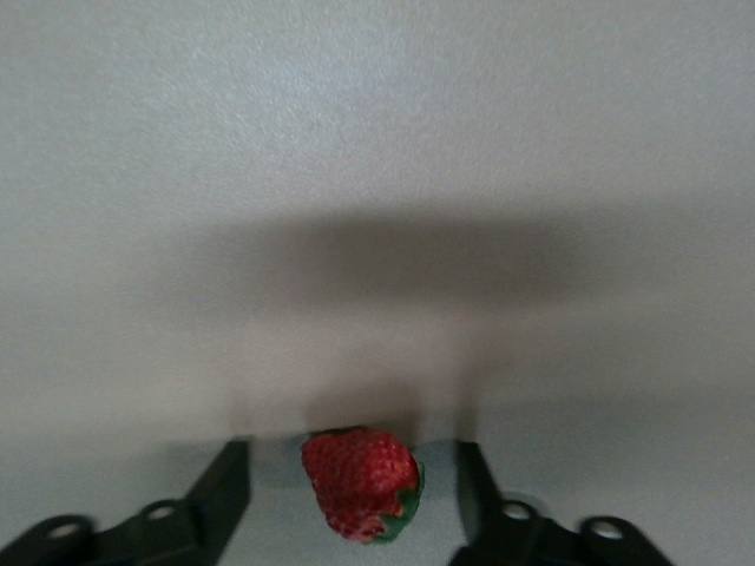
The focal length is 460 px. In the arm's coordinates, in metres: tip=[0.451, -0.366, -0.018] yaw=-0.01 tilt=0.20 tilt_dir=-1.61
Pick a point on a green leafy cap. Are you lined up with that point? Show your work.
Green leafy cap: pixel (399, 522)
Going straight down, the gripper lands at: (352, 460)
Gap right in the image ≈ 0.016 m
Gap up in the image ≈ 0.006 m (measured in the arm's xy plane; from this camera angle, the point appears below the landing spot)
Image right, in the arm's axes = (cos(yaw), sin(yaw)) = (cos(-0.01), sin(-0.01)) = (1.000, -0.010)
Image up, in the arm's axes = (-sin(yaw), cos(yaw)) = (0.010, 1.000)
Move = gap right × image right + gap up × image up = 0.016 × (1.000, -0.010) + 0.006 × (0.010, 1.000) = (0.016, 0.006) m
New position = tip + move = (0.451, -0.366) + (0.016, 0.006) = (0.467, -0.360) m
Length of the move = √(0.016² + 0.006²) = 0.017 m
Lined up (within 0.02 m)? 0.017 < 0.02, so yes
